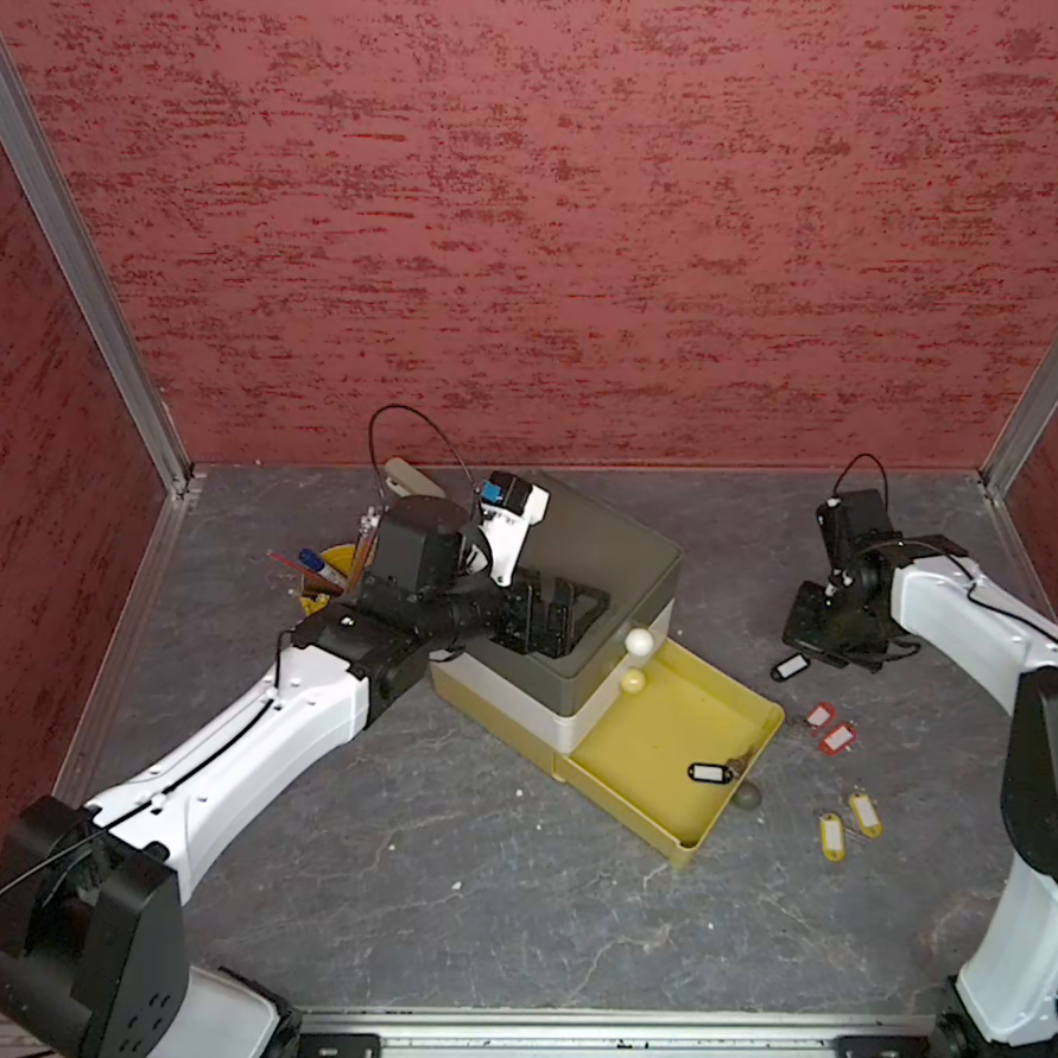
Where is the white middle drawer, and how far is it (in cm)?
(501, 688), 84.7 cm
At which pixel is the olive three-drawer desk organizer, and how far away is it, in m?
(544, 705), 0.828 m
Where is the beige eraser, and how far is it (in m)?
(400, 476), 1.184 m
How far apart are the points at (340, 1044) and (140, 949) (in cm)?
42.8
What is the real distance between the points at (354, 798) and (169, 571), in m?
0.441
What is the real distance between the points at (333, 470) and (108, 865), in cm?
82.2
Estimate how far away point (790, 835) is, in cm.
90.2
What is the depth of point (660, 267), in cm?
101.6
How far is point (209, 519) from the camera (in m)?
1.175
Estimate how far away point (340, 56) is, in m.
0.835
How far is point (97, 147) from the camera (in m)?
0.911
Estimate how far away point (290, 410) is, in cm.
118.8
